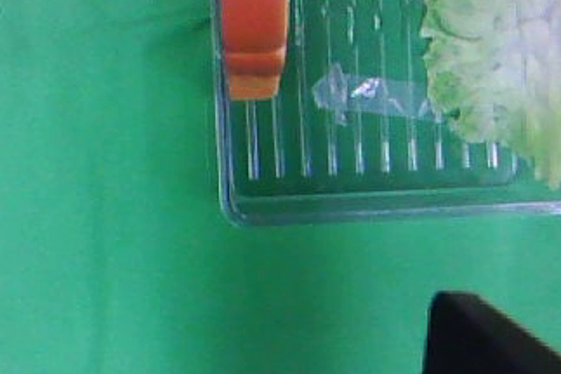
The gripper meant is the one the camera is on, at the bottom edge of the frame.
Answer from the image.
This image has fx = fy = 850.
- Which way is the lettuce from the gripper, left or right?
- Right.
